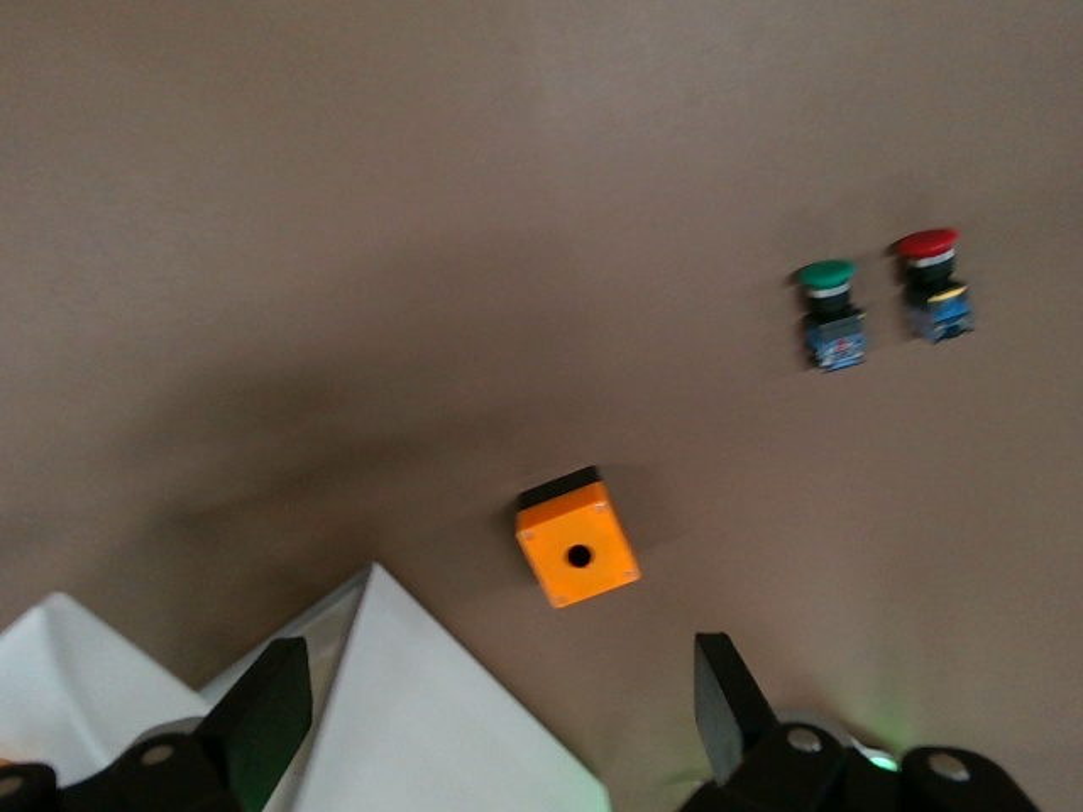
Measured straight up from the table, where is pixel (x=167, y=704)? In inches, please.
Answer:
9.0
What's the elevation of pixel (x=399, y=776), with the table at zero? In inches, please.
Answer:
7.3
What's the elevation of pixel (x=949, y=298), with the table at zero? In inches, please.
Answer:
1.4
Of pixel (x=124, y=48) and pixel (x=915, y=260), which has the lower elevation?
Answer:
pixel (x=124, y=48)
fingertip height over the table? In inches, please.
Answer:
14.4
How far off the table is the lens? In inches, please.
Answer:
19.6
